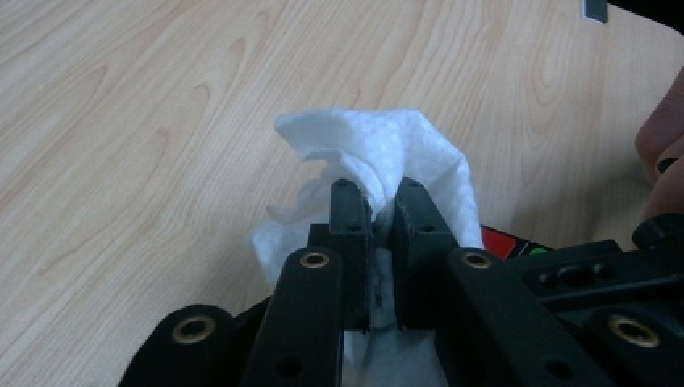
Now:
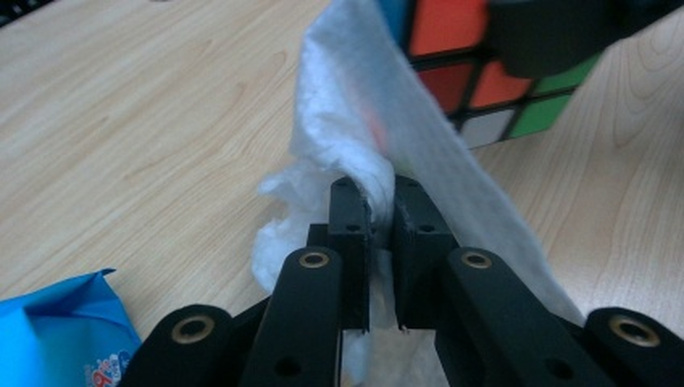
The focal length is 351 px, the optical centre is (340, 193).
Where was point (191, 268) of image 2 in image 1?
hidden
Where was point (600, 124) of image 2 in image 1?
[513, 162]
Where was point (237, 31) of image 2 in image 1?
[141, 53]
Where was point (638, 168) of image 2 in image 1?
[541, 203]
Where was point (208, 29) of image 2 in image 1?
[100, 50]
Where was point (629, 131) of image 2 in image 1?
[533, 167]
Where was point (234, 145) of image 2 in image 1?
[173, 214]
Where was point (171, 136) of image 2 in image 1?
[89, 208]
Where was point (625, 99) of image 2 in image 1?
[527, 134]
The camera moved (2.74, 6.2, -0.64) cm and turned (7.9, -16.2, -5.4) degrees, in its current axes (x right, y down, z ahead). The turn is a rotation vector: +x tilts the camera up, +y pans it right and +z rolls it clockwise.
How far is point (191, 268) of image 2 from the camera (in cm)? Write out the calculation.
Match in image 1: hidden, so can't triangulate
Estimated depth ≈ 17.0 cm
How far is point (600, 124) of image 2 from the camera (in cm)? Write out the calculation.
Match in image 1: (513, 162)
Lens distortion: small
Corrected for the turn = (513, 162) rotated by (-7.9, 16.2, 5.4) degrees = (661, 235)
Parallax in y = 235 - 124 = 111 px
Pixels from centre = 235 - 193 = 42 px
Depth = (focal length * move down - pixels from centre * move ahead) / parallax = (351 * 6.2 - 42 * (-0.64)) / 111 = (2176.2 - (-26.88)) / 111 = 2203.08 / 111 = 19.8 cm
